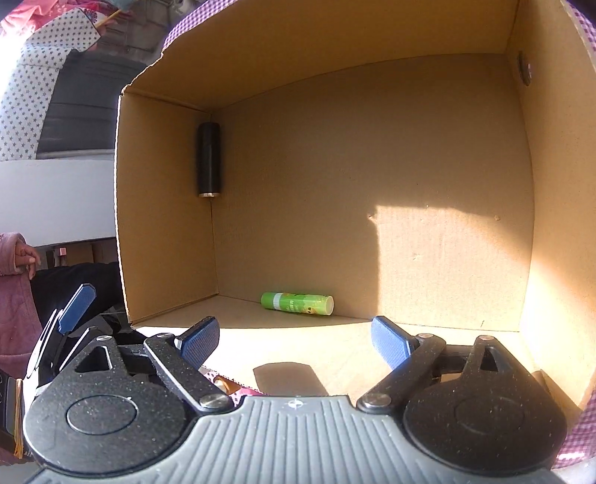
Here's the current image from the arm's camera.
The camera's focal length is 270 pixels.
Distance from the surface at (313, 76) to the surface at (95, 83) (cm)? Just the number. 104.3
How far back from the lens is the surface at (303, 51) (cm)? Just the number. 15.3
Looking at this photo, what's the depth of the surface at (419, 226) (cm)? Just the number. 17.5
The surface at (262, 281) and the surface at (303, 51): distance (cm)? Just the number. 19.1
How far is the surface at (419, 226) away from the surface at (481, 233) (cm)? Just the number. 4.4
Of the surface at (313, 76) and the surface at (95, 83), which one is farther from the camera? surface at (95, 83)
